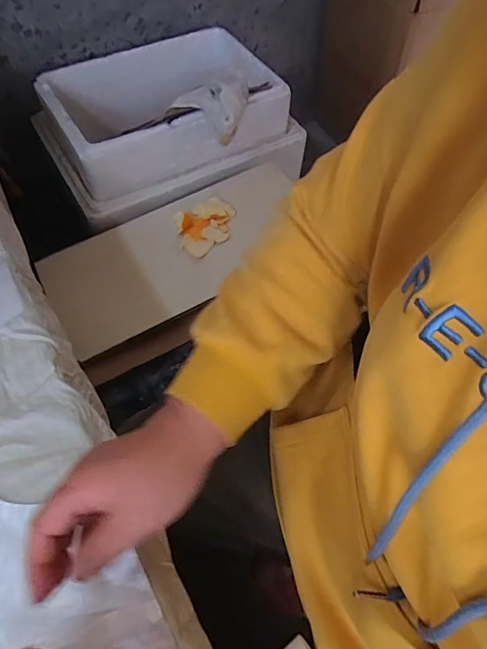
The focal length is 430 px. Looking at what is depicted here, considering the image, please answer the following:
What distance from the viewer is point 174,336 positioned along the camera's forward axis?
0.692 m

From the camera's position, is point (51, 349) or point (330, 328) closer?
point (330, 328)

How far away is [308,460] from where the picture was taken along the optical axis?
1.243 ft

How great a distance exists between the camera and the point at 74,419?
38.9cm

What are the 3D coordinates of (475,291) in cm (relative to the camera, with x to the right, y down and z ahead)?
(9.7, -1.4, 17.8)

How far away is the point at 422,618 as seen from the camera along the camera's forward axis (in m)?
0.236

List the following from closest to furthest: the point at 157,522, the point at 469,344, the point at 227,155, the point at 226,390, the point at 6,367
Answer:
the point at 469,344 < the point at 157,522 < the point at 226,390 < the point at 6,367 < the point at 227,155

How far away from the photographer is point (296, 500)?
0.378 meters

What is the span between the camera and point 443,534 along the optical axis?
0.205 meters

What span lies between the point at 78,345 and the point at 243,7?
826mm

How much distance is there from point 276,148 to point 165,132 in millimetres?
239

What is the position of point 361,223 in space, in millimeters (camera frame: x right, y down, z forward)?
(78, -66, 283)

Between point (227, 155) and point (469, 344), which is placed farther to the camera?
point (227, 155)

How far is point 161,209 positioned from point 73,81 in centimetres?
32.3

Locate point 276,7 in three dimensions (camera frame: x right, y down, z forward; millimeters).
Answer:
(77, -733, 993)

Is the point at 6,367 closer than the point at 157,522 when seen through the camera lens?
No

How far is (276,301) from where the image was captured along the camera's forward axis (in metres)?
0.324

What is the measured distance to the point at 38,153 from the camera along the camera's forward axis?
90.3 centimetres

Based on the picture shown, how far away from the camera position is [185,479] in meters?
0.295

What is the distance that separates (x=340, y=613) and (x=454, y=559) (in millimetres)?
175

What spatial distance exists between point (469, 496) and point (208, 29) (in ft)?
3.274

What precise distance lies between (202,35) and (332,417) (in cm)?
87.2

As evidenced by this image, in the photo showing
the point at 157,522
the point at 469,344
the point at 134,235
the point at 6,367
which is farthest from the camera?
the point at 134,235
